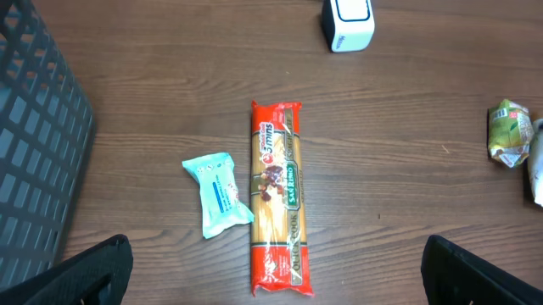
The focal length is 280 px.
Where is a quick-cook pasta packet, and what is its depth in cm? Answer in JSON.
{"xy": [280, 258], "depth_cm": 38.6}
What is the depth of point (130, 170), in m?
0.443
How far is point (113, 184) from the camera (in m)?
0.431
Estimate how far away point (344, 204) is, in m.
0.464
